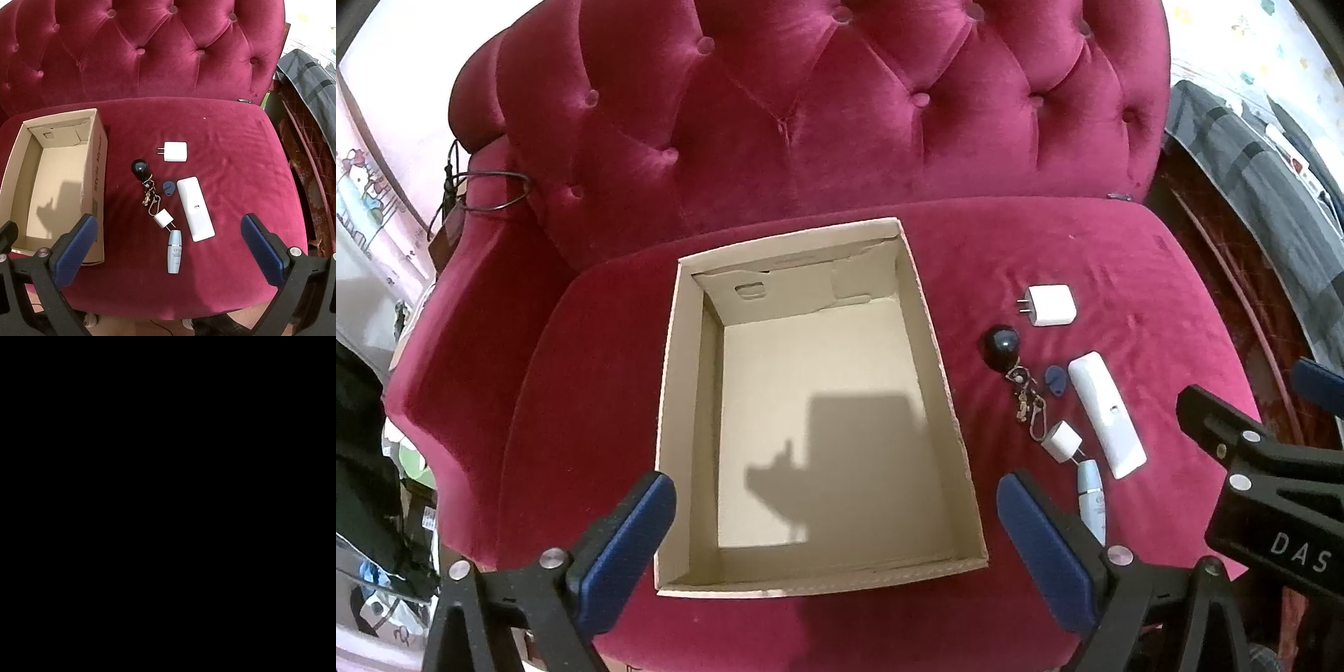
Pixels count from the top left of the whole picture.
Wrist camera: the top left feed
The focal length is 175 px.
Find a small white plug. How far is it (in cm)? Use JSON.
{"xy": [164, 219], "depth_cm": 32.6}
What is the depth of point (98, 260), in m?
0.262
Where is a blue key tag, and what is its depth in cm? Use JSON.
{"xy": [169, 187], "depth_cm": 37.1}
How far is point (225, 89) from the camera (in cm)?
51.9
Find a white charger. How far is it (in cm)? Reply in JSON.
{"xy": [175, 151], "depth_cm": 38.7}
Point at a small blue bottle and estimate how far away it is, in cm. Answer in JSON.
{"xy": [175, 251], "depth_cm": 29.6}
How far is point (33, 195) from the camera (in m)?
0.335
